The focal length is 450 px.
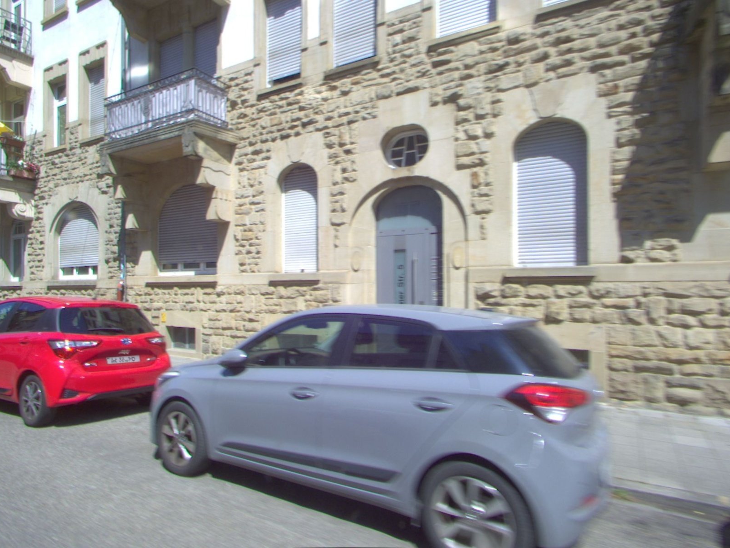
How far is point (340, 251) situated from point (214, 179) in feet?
10.1

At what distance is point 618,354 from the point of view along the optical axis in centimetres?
595

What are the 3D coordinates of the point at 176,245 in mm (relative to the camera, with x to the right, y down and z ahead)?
(-4483, -656, 10467)

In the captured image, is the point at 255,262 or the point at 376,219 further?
the point at 255,262

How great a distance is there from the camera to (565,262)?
6534 millimetres

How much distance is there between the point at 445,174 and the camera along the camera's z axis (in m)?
7.17

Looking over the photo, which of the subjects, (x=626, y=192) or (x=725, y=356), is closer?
(x=725, y=356)

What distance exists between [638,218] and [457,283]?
2487 millimetres

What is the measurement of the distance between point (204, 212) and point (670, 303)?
28.7ft

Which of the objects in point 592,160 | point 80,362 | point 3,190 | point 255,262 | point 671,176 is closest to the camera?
point 80,362

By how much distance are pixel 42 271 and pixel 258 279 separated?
27.6 feet

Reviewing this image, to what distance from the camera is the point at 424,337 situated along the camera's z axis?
2987mm

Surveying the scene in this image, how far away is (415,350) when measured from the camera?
4.25 metres

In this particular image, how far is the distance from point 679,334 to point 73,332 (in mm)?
7330

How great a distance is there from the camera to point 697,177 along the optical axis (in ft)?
18.6

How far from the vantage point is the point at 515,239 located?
267 inches

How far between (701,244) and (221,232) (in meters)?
8.13

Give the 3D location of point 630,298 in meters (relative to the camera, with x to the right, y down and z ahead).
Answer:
(3.40, 0.31, 5.91)

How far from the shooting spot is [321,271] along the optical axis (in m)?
8.16

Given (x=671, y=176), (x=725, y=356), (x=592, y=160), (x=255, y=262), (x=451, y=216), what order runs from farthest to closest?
(x=255, y=262) → (x=451, y=216) → (x=592, y=160) → (x=671, y=176) → (x=725, y=356)

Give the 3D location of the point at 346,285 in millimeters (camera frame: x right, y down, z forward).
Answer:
(-343, 187, 7912)

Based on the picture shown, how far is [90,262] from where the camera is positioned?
12044 millimetres
